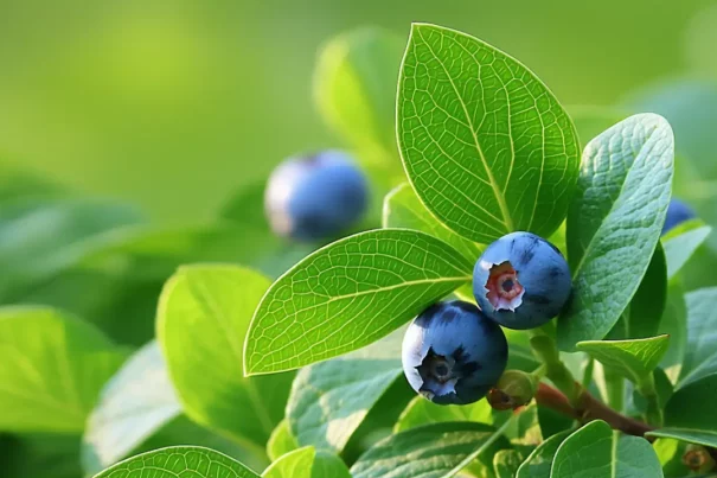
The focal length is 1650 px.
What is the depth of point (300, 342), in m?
0.23
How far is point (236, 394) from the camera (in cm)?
28.9
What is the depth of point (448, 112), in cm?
22.9
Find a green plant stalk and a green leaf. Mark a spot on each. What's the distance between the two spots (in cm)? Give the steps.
Green plant stalk: pixel (554, 365), depth ≈ 23.9 cm
Green leaf: pixel (615, 223), depth ≈ 22.8 cm
Offset in the image plane ≈ 2.2 cm
Depth offset = 23.9 - 22.8 = 1.1 cm
Total distance = √(offset in the image plane² + depth offset²) = √(2.2² + 1.1²) = 2.5 cm
